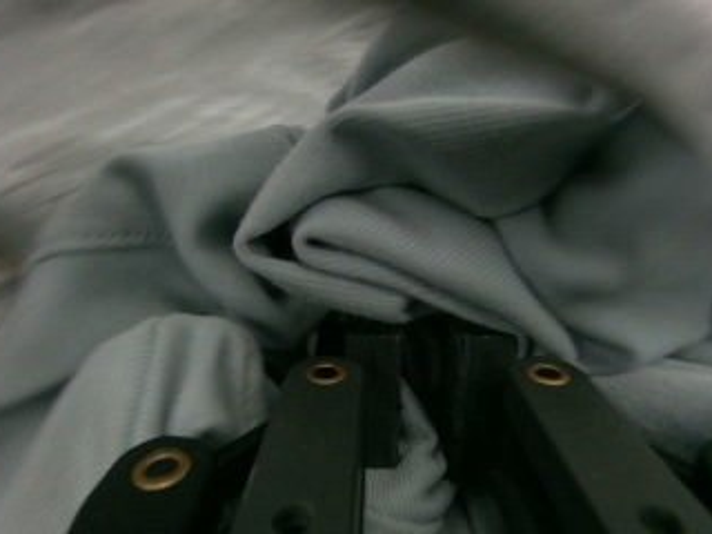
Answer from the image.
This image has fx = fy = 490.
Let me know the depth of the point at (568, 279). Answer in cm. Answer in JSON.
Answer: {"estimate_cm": 8.1}
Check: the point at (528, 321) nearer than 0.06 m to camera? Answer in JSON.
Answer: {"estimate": false}
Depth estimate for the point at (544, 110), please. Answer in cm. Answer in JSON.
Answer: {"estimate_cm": 7.6}
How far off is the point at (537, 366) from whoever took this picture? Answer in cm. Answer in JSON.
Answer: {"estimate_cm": 7.5}
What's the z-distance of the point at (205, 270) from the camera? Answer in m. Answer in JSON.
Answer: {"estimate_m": 0.100}
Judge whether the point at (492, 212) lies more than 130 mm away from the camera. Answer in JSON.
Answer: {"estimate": false}
